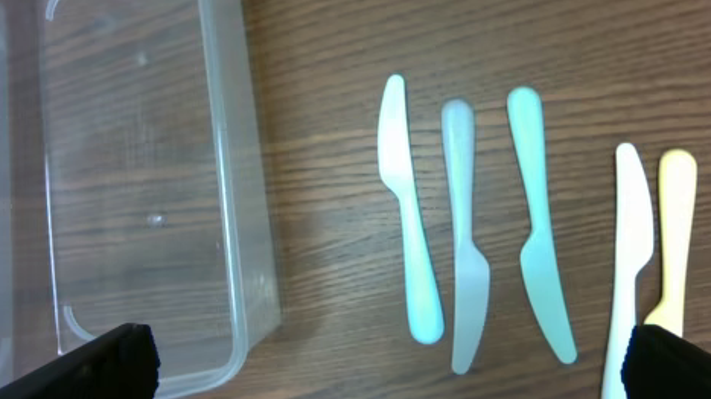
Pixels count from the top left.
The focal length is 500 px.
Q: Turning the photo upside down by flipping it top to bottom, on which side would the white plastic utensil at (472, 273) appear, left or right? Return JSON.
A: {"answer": "right"}
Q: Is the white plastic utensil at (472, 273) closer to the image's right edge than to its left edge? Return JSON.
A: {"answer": "yes"}
